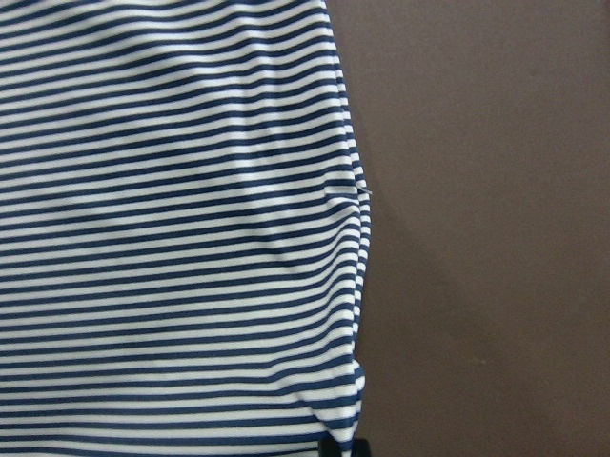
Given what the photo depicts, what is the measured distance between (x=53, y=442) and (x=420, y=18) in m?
0.259

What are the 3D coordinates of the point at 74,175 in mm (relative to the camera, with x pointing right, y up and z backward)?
(-112, 25, -214)

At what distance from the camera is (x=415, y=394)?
197 mm

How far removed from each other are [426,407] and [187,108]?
17.5cm

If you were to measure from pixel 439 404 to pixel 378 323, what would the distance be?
0.146ft

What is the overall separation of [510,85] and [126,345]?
210mm

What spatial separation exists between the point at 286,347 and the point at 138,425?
0.250 feet

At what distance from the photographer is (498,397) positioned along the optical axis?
193 mm

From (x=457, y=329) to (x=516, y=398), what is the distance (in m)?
0.039

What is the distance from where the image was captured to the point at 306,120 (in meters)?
0.199

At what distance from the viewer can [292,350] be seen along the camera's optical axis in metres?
0.190

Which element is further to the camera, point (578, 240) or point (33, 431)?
point (33, 431)

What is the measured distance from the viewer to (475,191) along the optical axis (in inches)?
7.61

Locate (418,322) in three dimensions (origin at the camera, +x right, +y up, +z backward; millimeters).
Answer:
(50, -42, -196)

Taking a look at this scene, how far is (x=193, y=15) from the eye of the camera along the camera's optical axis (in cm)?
20.8

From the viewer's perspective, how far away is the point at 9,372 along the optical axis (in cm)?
21.2

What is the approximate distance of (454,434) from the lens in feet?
0.641

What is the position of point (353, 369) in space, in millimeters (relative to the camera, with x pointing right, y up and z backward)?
(18, -55, -170)

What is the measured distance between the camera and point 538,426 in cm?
19.2

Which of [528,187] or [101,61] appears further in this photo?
[101,61]
